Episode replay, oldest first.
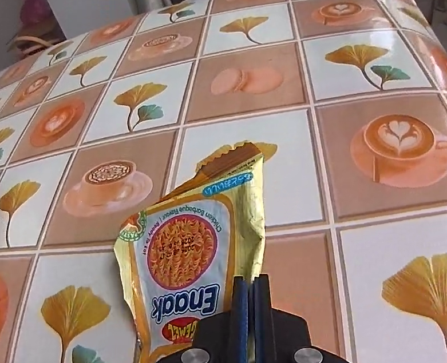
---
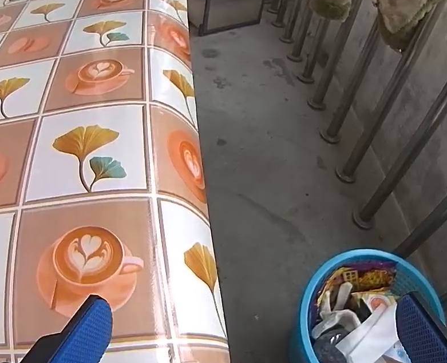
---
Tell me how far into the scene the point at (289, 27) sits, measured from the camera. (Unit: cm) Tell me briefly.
Looks like 134.3 centimetres.
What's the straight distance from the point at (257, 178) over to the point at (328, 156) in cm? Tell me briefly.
Estimated: 23.6 centimetres.
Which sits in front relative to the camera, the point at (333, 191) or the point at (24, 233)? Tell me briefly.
Closer: the point at (24, 233)
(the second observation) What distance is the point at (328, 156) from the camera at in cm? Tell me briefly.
It's 95.0 centimetres away.
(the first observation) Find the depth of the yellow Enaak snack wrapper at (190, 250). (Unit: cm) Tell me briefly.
14.9 centimetres.
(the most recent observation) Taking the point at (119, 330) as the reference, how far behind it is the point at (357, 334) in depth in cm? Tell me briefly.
24.4 centimetres farther.
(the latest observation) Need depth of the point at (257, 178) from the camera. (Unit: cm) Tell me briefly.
About 86.2 centimetres.
